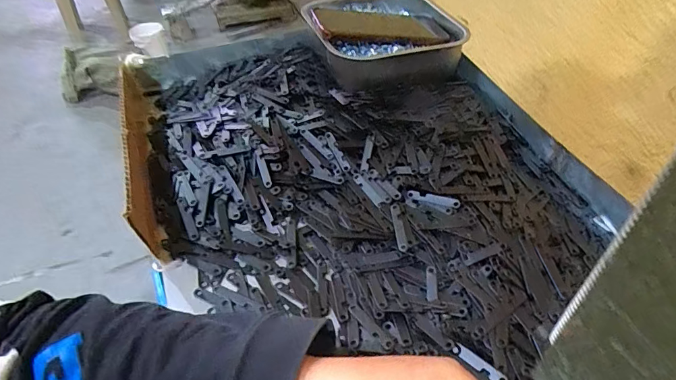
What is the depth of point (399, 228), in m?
0.392
